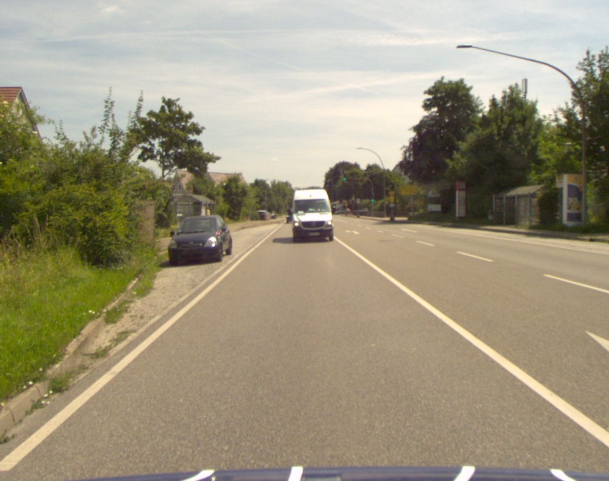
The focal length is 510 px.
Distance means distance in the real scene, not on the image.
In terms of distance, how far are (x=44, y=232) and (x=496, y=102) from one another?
36.4 meters

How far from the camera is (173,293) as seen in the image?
1119cm

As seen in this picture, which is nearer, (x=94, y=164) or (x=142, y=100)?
(x=94, y=164)

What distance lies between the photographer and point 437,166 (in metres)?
52.4

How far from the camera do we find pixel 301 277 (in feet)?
41.2

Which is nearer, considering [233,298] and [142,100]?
[233,298]

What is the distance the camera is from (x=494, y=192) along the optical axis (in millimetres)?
39596

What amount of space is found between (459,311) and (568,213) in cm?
2300

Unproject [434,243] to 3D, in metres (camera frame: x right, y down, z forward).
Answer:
(5.55, 0.11, 21.75)

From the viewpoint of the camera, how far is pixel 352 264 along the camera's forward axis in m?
14.8

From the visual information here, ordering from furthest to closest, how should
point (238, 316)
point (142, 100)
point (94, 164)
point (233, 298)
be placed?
point (142, 100), point (94, 164), point (233, 298), point (238, 316)

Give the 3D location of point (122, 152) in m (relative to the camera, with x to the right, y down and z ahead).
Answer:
(-4.78, -2.33, 13.12)

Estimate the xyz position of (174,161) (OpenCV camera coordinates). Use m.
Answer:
(-7.84, -4.77, 30.19)

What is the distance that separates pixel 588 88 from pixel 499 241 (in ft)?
31.9

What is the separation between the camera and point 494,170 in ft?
123

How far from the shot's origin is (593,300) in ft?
28.1

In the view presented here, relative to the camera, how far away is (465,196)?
44153mm

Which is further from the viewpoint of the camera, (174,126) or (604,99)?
(174,126)

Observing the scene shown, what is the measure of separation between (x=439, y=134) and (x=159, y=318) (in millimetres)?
46767

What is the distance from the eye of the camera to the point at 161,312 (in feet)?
30.1

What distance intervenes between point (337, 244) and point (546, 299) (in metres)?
14.6

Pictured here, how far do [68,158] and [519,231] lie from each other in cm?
2354

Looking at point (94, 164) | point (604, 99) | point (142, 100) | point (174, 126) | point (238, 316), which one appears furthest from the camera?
point (174, 126)
